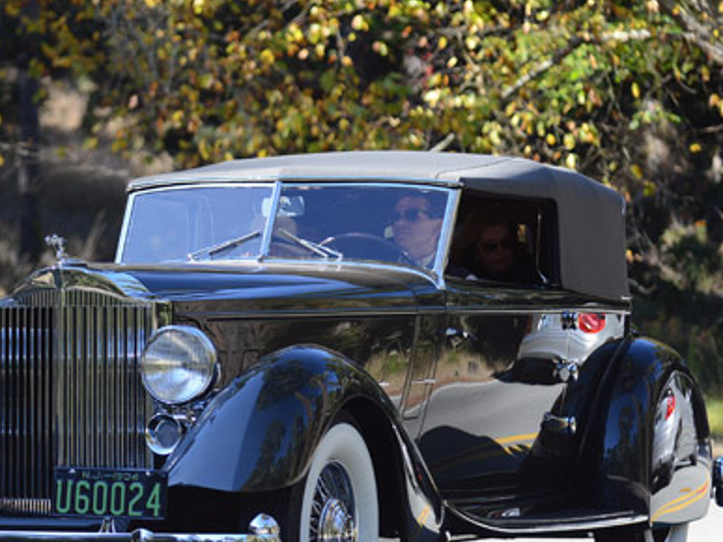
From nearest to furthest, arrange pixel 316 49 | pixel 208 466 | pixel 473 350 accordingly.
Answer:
1. pixel 208 466
2. pixel 473 350
3. pixel 316 49

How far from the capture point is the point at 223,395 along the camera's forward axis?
822 centimetres

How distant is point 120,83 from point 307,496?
1393 cm

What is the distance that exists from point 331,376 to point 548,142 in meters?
13.1

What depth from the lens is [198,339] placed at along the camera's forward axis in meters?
8.33

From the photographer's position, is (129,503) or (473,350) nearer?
(129,503)

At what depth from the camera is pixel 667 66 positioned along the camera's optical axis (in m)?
22.9

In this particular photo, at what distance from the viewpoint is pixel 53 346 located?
8.59 m

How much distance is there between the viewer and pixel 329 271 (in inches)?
377

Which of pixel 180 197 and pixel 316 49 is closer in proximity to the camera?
pixel 180 197

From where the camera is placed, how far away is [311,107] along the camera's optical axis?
19.9m

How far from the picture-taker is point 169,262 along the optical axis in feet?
32.3

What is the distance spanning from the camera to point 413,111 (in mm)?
20373

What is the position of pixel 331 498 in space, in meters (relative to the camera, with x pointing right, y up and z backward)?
(-0.12, -0.88, -8.53)

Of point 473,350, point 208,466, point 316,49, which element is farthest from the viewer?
point 316,49

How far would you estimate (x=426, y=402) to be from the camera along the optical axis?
958 cm

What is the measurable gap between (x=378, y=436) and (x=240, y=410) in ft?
3.06

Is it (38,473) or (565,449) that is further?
(565,449)

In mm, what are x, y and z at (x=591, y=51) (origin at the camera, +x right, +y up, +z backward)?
(2226, 2138, -21454)

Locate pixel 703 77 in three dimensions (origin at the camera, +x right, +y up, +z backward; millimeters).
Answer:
(3430, 1954, -22344)

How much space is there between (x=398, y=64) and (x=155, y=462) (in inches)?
930

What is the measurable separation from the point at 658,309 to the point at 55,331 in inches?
860

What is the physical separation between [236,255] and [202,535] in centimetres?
236
